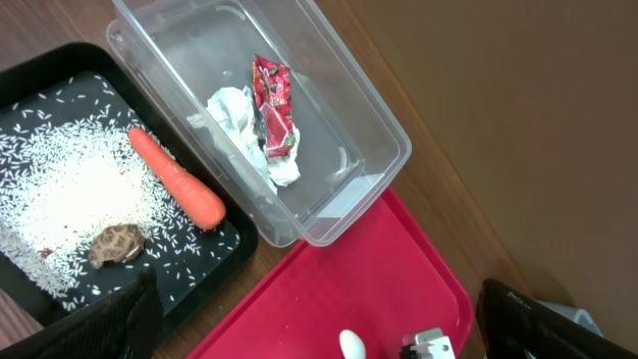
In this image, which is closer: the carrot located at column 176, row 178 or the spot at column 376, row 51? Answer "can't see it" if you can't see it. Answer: The carrot located at column 176, row 178.
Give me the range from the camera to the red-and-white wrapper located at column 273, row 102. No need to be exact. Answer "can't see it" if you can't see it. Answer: Approximately 16 in.
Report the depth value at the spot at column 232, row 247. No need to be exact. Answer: Approximately 15 in.
